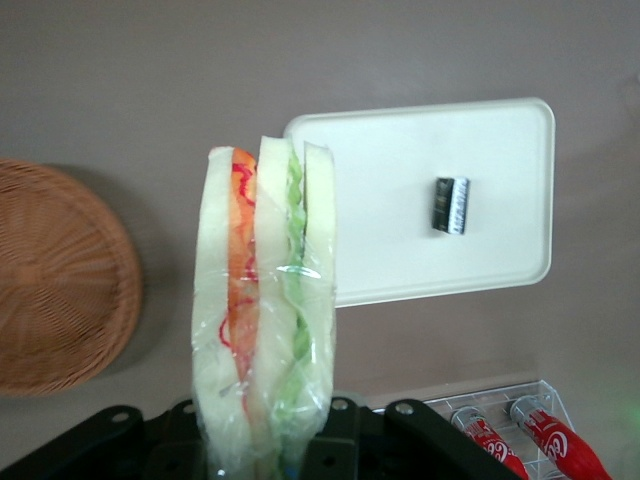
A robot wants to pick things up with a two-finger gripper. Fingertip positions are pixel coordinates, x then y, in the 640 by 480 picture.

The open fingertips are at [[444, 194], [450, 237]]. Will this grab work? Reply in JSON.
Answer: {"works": false, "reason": "finger_hits_object"}

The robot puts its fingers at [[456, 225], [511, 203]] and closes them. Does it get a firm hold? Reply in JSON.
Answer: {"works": false, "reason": "finger_hits_object"}

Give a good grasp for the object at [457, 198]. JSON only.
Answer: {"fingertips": [[446, 236], [452, 172]]}

